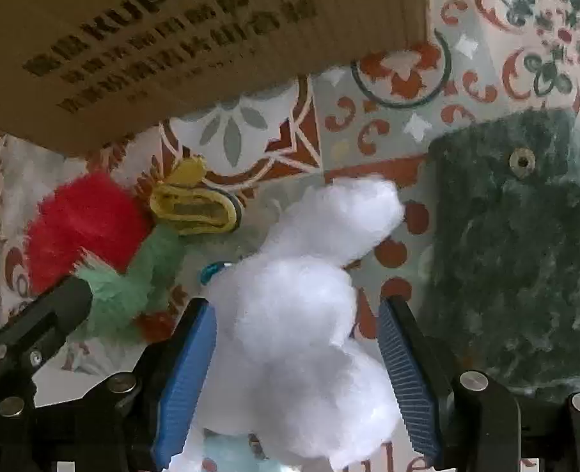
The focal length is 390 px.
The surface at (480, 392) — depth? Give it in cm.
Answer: Approximately 6.8 centimeters
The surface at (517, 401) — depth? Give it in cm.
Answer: Approximately 6.4 centimeters
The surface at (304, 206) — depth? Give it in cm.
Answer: Approximately 14.8 centimeters
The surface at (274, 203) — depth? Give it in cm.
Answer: Approximately 19.0 centimeters
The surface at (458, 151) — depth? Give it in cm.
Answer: Approximately 14.2 centimeters
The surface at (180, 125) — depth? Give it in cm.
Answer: Approximately 21.2 centimeters
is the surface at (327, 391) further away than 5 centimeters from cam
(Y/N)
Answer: Y
